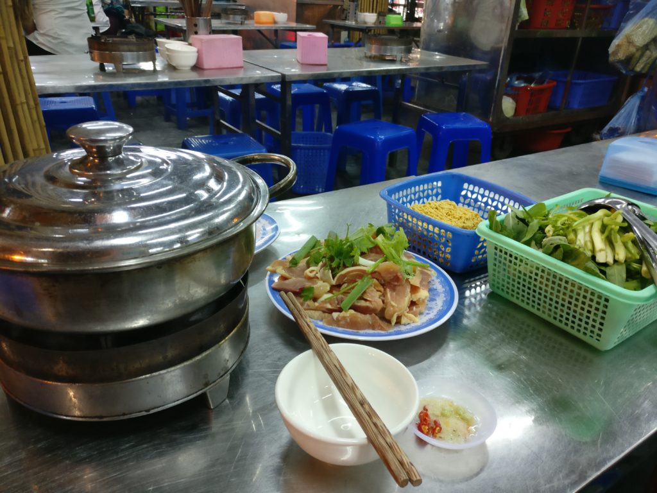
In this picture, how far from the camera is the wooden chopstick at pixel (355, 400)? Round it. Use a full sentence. From the look of it, the wooden chopstick at pixel (355, 400) is 0.54m from the camera.
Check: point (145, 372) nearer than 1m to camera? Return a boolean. True
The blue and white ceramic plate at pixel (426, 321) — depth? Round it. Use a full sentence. The camera sees the blue and white ceramic plate at pixel (426, 321) at a depth of 0.71m.
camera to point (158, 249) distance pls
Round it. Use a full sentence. Looking through the camera, point (158, 249) is about 0.51m away.
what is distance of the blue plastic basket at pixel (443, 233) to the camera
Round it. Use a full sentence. From the viewpoint of this photo, the blue plastic basket at pixel (443, 233) is 0.82m away.
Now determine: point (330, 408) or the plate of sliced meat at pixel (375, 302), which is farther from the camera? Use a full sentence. Comparing point (330, 408) with the plate of sliced meat at pixel (375, 302), the object at greater depth is the plate of sliced meat at pixel (375, 302).
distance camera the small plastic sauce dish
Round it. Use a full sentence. From where the picture was taken, the small plastic sauce dish is about 0.63m away.
